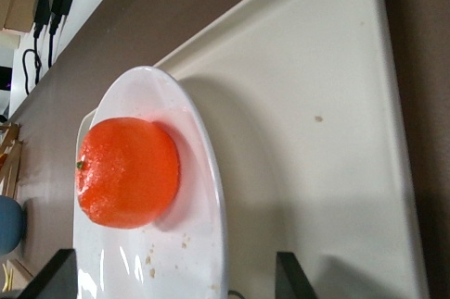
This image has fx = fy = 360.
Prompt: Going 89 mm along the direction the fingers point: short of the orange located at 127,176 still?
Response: no

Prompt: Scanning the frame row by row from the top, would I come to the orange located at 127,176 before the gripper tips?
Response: Yes.

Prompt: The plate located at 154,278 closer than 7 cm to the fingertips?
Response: no

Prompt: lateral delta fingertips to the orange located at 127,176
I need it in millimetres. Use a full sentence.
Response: To line the gripper up with the orange located at 127,176, it needs to move 34 mm to the left.

